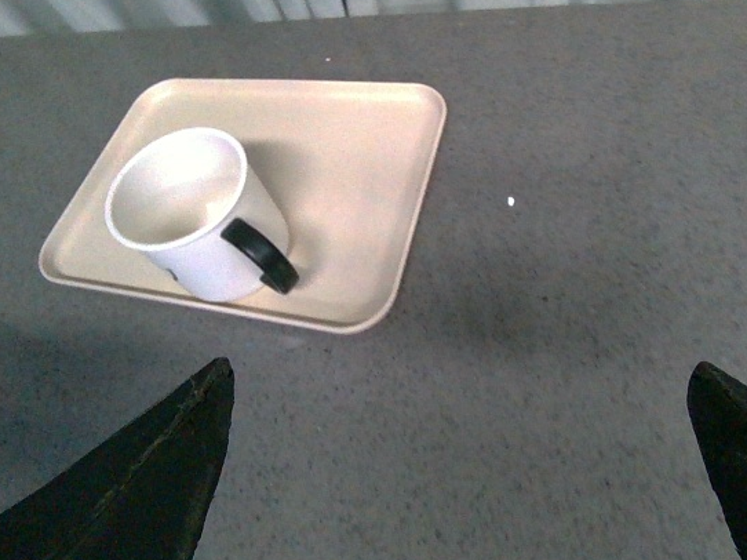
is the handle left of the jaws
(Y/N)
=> Y
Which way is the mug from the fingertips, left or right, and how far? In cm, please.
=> The side offset from the fingertips to the mug works out to 17.2 centimetres to the left.
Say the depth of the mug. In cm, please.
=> The range from the camera to the mug is 38.9 centimetres.
